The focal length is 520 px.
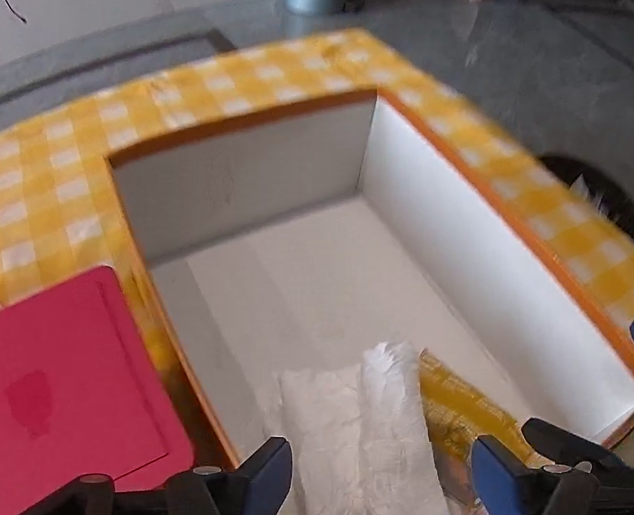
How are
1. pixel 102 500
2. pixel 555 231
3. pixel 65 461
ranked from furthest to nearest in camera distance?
pixel 555 231 → pixel 65 461 → pixel 102 500

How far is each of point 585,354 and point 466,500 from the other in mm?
111

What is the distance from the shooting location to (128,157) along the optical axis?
11.75 inches

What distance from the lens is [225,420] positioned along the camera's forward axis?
1.012 feet

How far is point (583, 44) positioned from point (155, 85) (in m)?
1.945

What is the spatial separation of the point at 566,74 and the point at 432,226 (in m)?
1.568

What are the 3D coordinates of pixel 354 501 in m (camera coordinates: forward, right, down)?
(0.229, 0.016, 0.117)

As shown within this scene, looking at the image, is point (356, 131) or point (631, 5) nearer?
point (356, 131)

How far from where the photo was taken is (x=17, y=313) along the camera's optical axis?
213 millimetres

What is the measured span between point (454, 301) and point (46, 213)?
0.347 metres

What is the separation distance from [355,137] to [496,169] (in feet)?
0.586

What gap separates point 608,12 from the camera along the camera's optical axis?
2.262 meters

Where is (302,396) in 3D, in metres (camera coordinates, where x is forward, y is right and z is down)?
(0.273, -0.008, 0.075)

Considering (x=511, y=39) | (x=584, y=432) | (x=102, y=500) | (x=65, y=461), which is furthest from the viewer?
(x=511, y=39)

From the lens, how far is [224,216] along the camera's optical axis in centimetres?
38.3

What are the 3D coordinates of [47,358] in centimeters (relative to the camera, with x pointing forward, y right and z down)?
(20.1, -11.8, 3.9)

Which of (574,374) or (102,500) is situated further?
(574,374)

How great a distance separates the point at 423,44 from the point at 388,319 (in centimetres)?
141.1

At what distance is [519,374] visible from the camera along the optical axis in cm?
33.7

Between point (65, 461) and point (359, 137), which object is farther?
point (359, 137)

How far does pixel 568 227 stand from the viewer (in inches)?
17.85

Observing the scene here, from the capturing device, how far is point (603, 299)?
1.314 feet

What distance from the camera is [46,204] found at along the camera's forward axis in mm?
410
